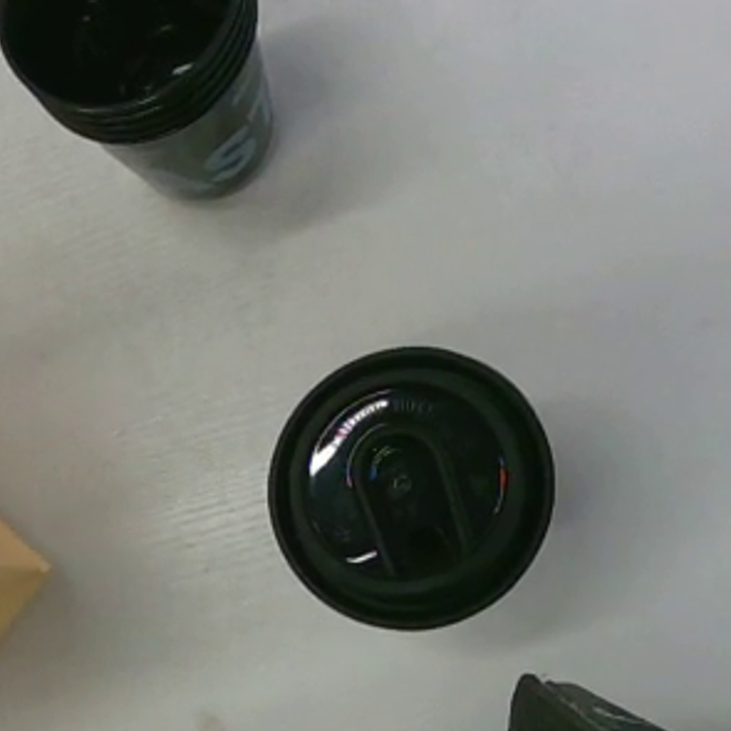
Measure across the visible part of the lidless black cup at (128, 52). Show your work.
Physical size: about 8.8 cm
Endpoints: (3, 52), (258, 52)
Apparent size = 258 - 3 = 255 px
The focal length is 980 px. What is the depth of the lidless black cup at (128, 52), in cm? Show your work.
Distance from the camera = focal length * physical size / apparent size = 980 * 8.8 / 255 = 33.8 cm
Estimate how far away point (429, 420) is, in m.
0.30
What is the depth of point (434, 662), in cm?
40.0
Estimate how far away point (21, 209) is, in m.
0.46
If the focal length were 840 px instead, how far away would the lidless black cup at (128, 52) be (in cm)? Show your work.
Distance from the camera = focal length * physical size / apparent size = 840 * 8.8 / 255 = 29.0 cm
